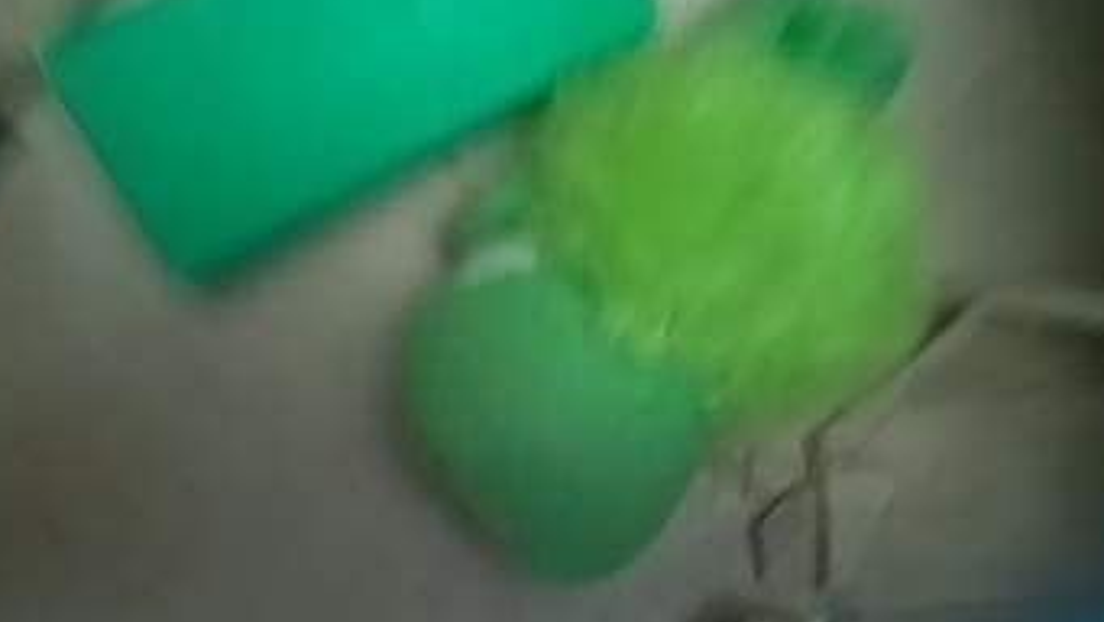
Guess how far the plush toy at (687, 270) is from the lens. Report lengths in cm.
Looks like 10.3 centimetres.

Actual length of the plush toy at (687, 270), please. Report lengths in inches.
About 2.3 inches.

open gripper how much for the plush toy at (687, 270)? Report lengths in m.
Maybe 0.041 metres.

